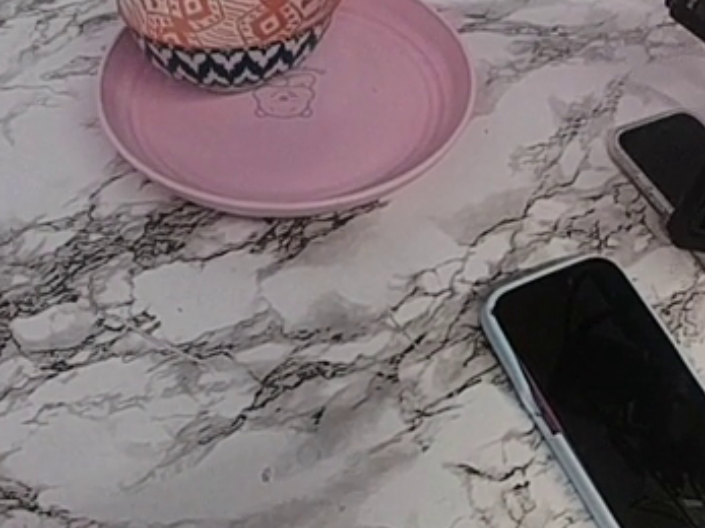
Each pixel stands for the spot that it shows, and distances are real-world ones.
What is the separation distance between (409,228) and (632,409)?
0.132 metres

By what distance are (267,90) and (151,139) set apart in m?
0.069

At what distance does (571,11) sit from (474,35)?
0.089 metres

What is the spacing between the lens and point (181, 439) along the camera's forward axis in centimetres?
25.8

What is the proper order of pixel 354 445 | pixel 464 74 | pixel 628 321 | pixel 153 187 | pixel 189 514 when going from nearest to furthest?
1. pixel 189 514
2. pixel 354 445
3. pixel 628 321
4. pixel 153 187
5. pixel 464 74

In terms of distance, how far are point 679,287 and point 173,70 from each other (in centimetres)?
27.2

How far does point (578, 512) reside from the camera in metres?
0.249

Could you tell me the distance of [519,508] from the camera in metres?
0.249

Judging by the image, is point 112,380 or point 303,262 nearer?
point 112,380

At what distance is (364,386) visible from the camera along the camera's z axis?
27.7 centimetres

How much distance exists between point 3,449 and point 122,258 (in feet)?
0.333

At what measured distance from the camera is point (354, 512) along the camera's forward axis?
0.808 ft

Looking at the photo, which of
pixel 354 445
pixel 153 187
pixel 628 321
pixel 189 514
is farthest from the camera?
pixel 153 187

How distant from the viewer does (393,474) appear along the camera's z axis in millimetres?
255

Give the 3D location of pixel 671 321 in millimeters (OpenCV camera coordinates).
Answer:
(152, 27, 303)

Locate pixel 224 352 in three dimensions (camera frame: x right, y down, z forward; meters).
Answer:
(-0.054, 0.036, 0.281)

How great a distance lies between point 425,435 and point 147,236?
0.156m

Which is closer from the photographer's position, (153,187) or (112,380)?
(112,380)

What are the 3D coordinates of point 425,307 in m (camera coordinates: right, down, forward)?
(0.032, 0.019, 0.300)

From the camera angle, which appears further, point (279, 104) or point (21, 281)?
point (279, 104)

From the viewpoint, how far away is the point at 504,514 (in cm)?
24.8

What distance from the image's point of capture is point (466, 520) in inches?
9.69

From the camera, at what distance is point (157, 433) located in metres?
0.259
